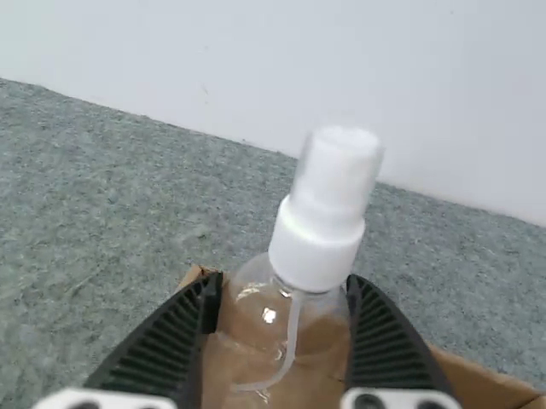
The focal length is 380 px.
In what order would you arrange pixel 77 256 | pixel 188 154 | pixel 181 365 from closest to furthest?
pixel 181 365, pixel 77 256, pixel 188 154

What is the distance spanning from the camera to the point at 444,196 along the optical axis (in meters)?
0.308

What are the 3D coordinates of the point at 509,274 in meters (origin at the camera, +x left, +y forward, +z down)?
(-0.157, 0.266, 0.048)

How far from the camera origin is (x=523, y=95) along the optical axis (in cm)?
24.8

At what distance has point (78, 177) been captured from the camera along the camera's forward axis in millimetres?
276

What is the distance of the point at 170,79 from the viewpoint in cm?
29.8

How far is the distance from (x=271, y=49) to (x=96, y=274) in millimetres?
184

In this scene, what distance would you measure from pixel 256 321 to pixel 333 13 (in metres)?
0.206

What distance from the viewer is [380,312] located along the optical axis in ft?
0.353

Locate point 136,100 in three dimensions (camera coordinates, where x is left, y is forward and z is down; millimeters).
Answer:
(118, 316, -86)

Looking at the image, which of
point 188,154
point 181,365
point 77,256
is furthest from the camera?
point 188,154

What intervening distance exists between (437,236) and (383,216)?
4.0 cm

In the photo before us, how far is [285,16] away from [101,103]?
175 millimetres

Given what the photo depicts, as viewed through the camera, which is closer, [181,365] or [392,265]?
[181,365]

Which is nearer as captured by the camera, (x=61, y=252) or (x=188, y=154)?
(x=61, y=252)

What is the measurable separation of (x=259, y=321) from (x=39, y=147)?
0.258m

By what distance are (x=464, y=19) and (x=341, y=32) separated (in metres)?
0.073

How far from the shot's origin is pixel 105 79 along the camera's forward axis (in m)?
0.311

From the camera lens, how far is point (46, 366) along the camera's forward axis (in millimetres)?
184

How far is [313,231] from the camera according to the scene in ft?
0.344

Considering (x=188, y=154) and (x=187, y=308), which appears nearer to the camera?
(x=187, y=308)

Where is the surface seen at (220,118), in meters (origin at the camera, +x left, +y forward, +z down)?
(0.049, 0.310, -0.070)

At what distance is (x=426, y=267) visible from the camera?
0.259 m
